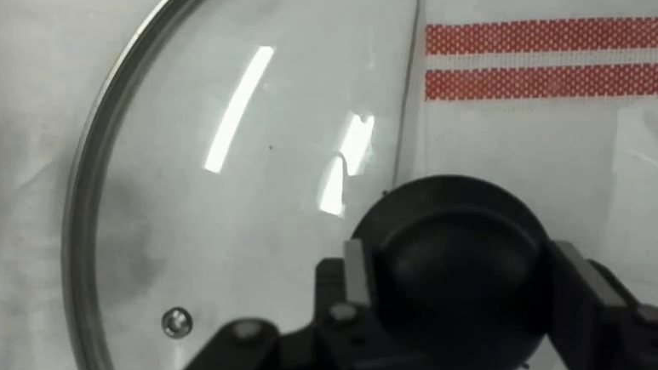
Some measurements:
(1) Along the viewing direction, how far away is pixel (291, 38)? No need to be exact.
Solution: About 21 cm
(2) How far away from the viewer does pixel (204, 321) sit? No need to be exact.
Solution: About 22 cm
(3) From where this photo was taken, how far away is pixel (338, 313)? No need to be exact.
Solution: About 12 cm
(4) Guess how far pixel (16, 61) is from the lens. No need to be exact.
Solution: About 22 cm
(5) the camera and pixel (2, 76) less than 30 cm apart? Yes or no?
Solution: Yes
